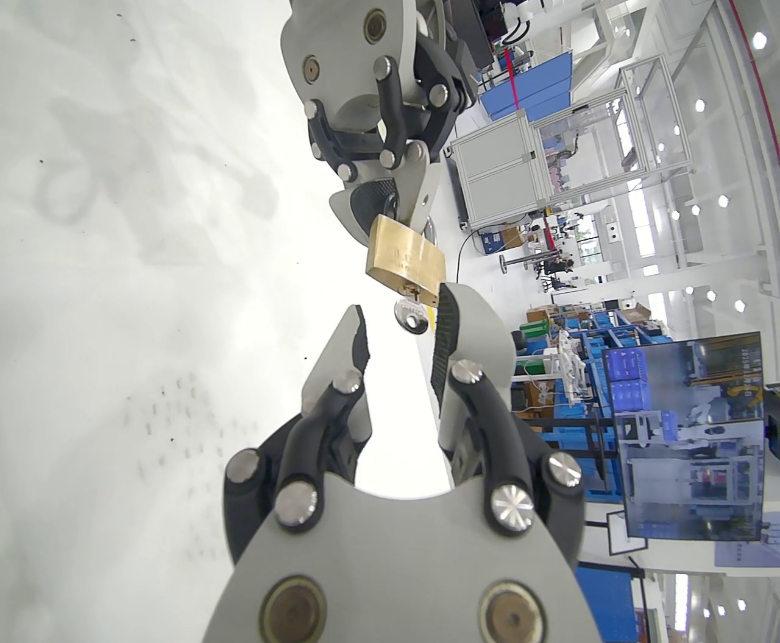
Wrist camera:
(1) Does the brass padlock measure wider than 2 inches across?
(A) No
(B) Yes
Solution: A
